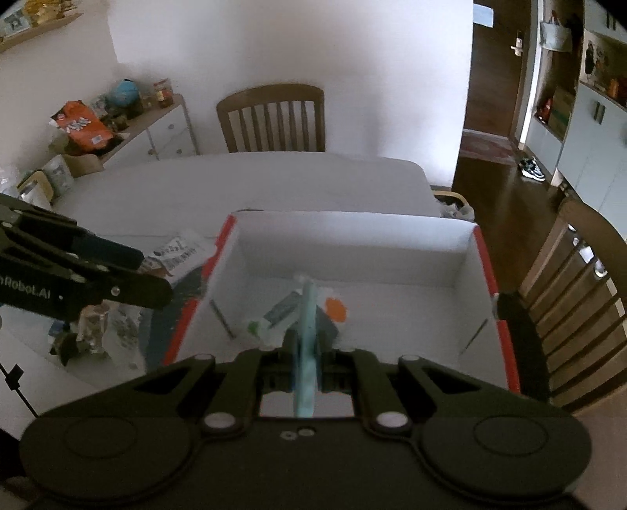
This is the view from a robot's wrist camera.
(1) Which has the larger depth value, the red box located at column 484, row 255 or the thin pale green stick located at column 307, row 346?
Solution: red box
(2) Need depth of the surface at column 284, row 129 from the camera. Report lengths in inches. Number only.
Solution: 47.2
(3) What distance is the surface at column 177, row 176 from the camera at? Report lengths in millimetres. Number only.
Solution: 639
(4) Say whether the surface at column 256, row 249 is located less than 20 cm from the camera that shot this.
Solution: nope
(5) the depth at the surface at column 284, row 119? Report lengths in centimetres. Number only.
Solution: 116.4
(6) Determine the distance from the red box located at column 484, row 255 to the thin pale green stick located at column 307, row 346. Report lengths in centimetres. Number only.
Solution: 22.6
